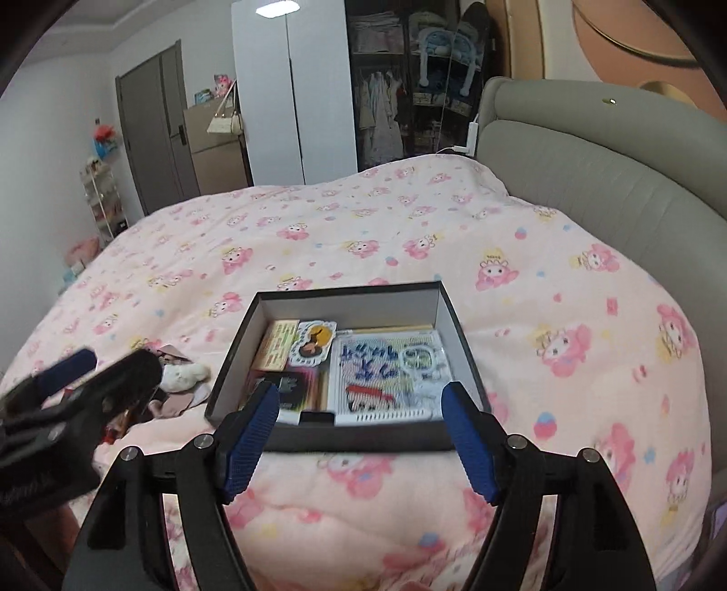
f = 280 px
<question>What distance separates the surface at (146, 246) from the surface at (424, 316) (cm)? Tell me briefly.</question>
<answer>Close to 104.1 cm.</answer>
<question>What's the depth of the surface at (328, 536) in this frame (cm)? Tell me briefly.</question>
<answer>Looks like 20.1 cm.</answer>
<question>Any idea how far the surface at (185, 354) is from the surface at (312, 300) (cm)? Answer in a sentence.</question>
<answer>The distance is about 28.0 cm.</answer>
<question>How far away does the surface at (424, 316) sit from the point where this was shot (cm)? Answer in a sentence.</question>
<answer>That's 45.9 cm.</answer>
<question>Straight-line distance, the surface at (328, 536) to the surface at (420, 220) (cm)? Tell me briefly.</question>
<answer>About 69.3 cm apart.</answer>
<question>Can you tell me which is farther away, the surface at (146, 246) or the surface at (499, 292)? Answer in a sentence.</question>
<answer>The surface at (146, 246) is further away.</answer>
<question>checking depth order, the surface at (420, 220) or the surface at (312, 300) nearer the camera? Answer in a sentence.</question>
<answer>That's the surface at (312, 300).</answer>
